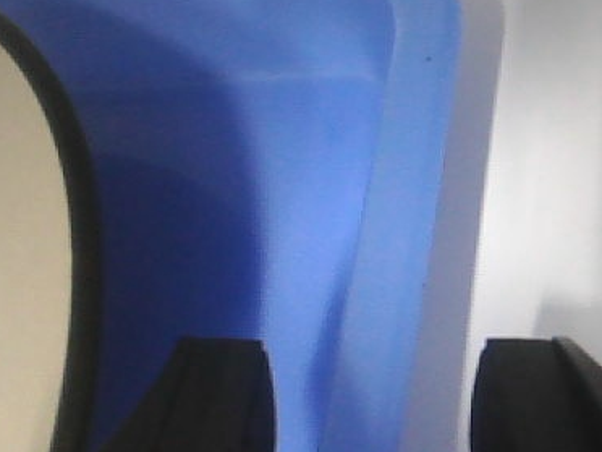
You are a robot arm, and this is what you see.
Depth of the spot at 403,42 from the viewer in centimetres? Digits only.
17.2

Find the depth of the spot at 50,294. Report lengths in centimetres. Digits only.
16.4

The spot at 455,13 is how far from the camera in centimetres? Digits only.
17.1

